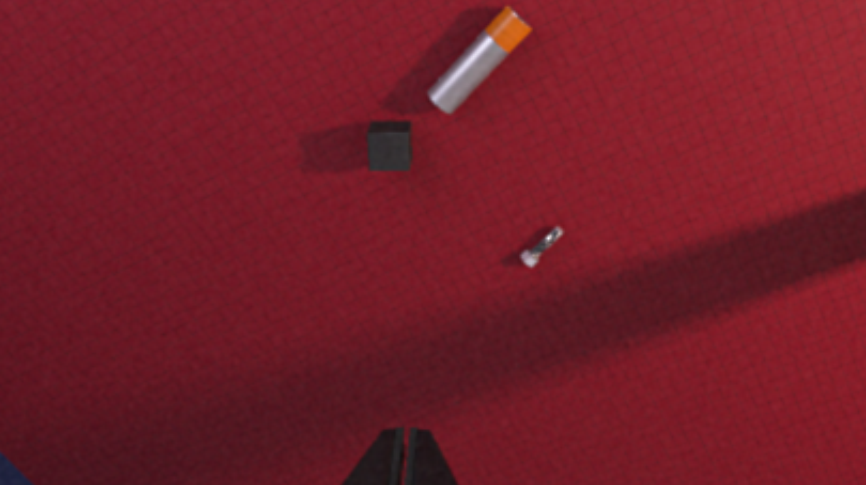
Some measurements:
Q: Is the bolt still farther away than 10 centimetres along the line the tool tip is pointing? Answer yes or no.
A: yes
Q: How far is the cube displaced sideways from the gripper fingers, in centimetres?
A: Close to 3.3 centimetres left.
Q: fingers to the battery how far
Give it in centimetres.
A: About 28.0 centimetres from the battery.
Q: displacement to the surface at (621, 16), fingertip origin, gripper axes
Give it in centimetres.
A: 9.4 centimetres right, 1.4 centimetres up and 29.8 centimetres forward.
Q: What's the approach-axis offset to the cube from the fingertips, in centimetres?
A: Close to 27.3 centimetres.
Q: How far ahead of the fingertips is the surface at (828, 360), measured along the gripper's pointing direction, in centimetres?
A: 29.2 centimetres or so.
